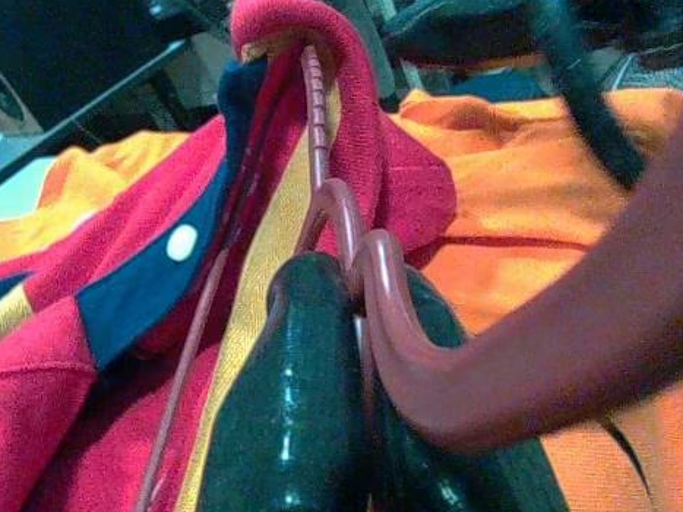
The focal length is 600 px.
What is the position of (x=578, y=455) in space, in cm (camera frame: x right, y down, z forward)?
(6.1, 5.1, 15.9)

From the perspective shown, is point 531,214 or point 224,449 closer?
point 224,449

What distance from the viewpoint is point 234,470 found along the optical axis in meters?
0.059

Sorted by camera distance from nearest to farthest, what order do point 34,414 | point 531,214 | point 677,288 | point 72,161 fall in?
point 677,288 < point 34,414 < point 531,214 < point 72,161

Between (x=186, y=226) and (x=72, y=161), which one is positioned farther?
(x=72, y=161)

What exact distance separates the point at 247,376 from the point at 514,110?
0.866 ft

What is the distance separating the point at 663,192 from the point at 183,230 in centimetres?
16.8

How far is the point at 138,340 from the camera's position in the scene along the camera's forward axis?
0.196m

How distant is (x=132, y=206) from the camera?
23.1cm

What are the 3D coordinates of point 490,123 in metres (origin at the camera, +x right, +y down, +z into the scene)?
(0.075, -0.067, 0.298)

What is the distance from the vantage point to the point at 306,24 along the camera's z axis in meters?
0.179

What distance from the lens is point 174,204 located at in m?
0.219

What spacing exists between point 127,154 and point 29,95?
0.452 m

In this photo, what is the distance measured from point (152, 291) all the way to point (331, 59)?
9.6 cm

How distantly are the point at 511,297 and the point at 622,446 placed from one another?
0.056m

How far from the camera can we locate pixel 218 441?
63mm

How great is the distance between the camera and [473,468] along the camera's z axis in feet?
0.201

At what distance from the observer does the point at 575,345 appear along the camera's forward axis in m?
0.051

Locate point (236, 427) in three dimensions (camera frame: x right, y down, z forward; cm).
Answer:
(-1.1, 1.8, 6.2)

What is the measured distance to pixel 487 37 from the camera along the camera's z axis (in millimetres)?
181

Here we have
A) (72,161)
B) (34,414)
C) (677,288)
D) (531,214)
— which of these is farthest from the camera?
(72,161)

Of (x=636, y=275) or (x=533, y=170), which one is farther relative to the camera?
(x=533, y=170)

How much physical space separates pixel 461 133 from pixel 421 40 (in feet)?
0.374
